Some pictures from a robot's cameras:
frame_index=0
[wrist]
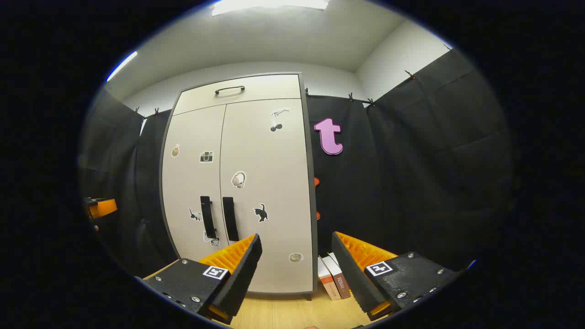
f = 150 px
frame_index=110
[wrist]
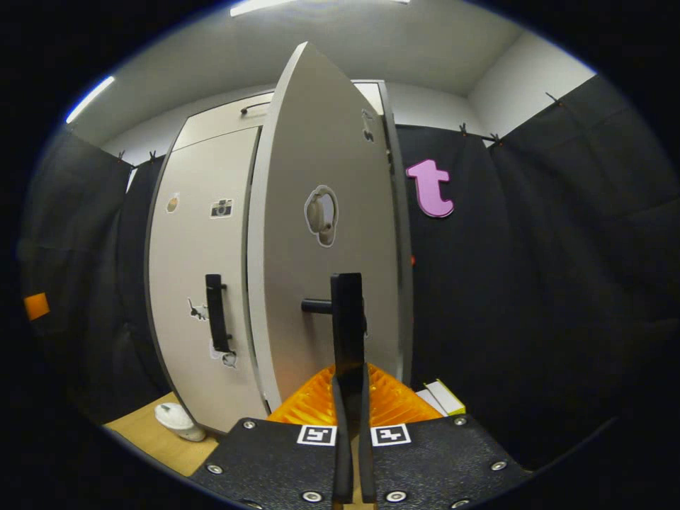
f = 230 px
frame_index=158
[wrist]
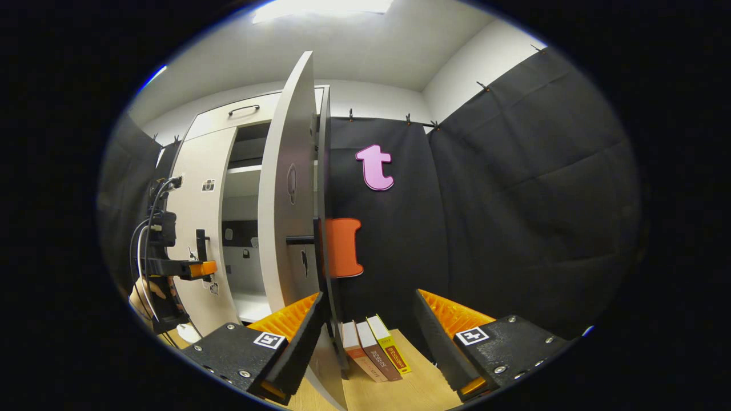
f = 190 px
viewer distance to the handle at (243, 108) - 25.3 cm
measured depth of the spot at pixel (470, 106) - 46.0 cm
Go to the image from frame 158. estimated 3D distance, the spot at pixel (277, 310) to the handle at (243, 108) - 40.1 cm
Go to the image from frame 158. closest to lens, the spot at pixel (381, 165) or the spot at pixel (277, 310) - the spot at pixel (277, 310)
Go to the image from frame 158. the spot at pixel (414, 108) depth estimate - 115.6 cm
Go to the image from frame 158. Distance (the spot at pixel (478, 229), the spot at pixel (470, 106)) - 47.6 cm
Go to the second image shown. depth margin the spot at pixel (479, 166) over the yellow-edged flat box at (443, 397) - 30.4 cm
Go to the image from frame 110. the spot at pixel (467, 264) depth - 51.4 cm
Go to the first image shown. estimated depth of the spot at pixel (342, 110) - 102.8 cm
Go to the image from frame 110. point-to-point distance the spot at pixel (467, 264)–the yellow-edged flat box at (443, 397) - 38.5 cm
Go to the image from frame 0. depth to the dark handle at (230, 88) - 45.8 cm
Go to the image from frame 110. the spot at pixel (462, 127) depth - 59.4 cm
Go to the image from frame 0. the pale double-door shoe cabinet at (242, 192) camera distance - 39.8 cm
